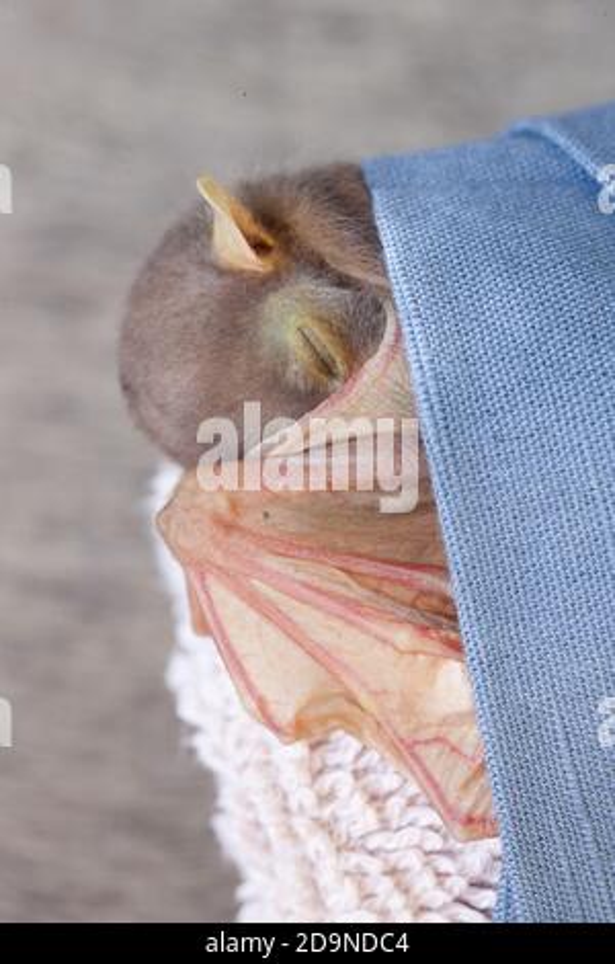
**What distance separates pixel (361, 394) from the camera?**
17.7 cm

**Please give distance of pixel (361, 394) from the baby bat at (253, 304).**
1.2 cm

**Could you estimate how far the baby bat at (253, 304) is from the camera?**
18.1 cm

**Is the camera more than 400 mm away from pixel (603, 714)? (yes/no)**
no

